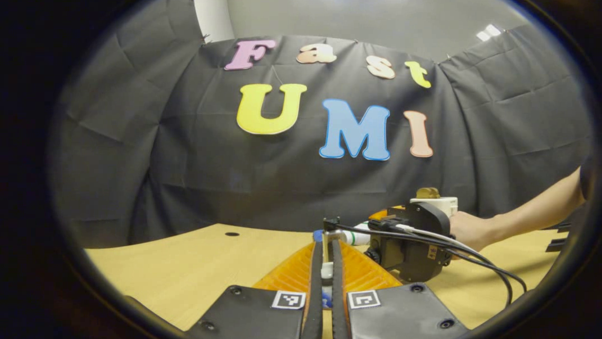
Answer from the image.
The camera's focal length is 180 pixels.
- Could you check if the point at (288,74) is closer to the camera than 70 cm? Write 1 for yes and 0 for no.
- 0
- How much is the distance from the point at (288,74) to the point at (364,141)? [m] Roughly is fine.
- 0.59 m
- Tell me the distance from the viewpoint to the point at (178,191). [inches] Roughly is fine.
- 29 in
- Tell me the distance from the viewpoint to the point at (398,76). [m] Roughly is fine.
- 0.88 m
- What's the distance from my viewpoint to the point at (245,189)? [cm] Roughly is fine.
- 78 cm
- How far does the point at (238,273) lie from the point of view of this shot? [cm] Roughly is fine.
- 31 cm
